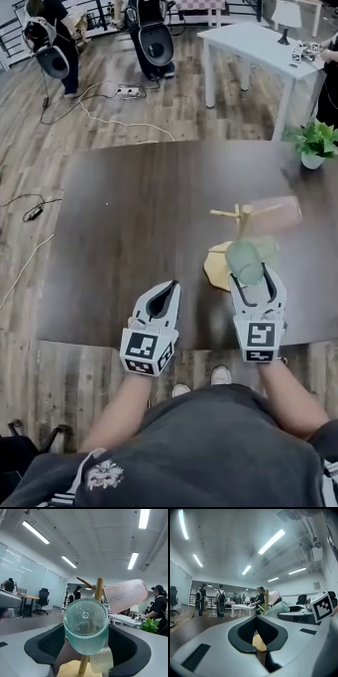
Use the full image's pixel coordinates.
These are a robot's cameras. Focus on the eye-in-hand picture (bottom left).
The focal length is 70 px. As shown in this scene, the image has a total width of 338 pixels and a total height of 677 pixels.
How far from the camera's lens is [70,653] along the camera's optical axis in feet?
1.027

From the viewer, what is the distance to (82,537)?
269.9 cm

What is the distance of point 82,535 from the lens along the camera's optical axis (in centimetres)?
261.5

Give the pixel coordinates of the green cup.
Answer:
(85, 626)

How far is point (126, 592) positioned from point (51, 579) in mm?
4513

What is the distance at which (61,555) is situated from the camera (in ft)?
13.382

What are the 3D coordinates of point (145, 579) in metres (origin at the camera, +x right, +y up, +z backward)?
(3.717, 0.764, -3.407)

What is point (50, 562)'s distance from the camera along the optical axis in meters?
3.789

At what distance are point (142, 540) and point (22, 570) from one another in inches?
204.25

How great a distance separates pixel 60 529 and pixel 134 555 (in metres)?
3.123

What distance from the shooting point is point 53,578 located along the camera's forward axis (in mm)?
4210

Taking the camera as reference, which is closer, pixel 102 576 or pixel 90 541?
pixel 90 541

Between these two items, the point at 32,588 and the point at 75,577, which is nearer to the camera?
the point at 32,588

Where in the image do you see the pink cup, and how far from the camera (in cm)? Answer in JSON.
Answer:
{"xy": [126, 594], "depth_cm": 14.5}

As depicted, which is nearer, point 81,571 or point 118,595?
point 118,595

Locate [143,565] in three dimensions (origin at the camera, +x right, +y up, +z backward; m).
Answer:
(3.295, 1.512, -3.030)

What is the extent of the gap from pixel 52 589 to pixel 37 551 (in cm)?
235.6

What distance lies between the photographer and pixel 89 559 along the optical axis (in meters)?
4.253

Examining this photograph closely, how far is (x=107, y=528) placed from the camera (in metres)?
1.987
